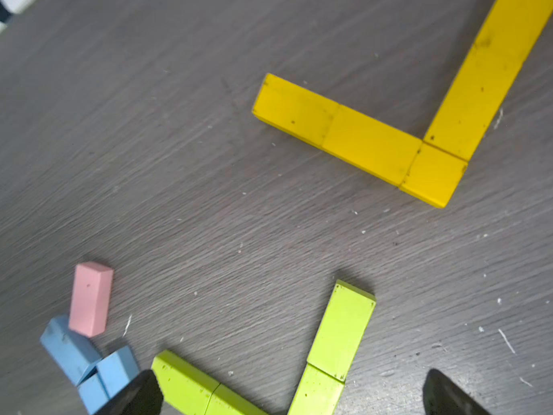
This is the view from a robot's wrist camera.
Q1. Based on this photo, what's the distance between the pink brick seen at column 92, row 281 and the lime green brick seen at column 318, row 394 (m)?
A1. It's about 0.226 m.

